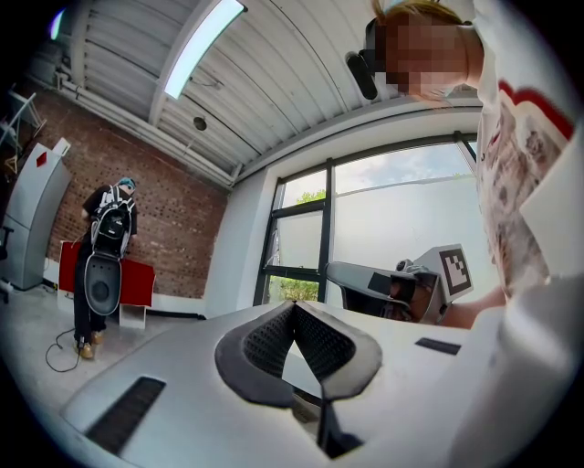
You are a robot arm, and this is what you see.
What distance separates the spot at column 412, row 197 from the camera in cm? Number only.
108
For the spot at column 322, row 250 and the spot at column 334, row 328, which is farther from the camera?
spot at column 322, row 250
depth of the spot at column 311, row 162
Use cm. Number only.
189
